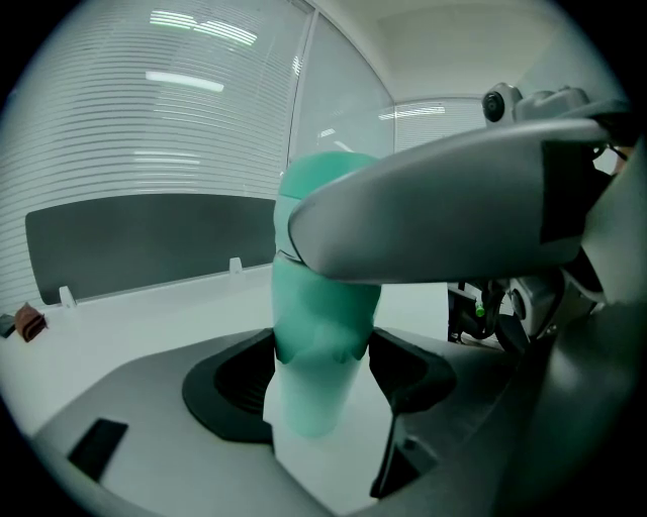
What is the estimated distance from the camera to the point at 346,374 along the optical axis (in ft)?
0.23

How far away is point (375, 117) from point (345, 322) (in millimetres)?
1534

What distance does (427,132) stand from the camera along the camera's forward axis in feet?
3.59

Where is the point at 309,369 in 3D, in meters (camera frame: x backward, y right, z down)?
(-0.068, -0.007, 0.059)

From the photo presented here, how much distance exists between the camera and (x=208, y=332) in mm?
220

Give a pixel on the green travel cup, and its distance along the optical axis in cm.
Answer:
(308, 303), 5.9 cm

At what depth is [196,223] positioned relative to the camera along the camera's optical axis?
347 mm

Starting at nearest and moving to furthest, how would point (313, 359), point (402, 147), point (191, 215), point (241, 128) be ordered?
point (313, 359) → point (191, 215) → point (241, 128) → point (402, 147)

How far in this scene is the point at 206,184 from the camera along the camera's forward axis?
1.197 ft

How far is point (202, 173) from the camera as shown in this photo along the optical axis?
1.136 feet

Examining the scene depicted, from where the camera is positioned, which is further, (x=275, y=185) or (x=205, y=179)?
(x=275, y=185)

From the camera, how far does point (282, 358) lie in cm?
7.6

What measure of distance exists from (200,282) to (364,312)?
0.49m

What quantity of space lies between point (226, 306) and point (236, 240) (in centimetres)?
22.7

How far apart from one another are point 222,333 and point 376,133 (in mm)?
1522

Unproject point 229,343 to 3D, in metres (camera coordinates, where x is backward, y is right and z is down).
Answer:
(-0.056, -0.041, 0.039)

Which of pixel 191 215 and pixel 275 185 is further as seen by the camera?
pixel 275 185

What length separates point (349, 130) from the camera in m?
0.77
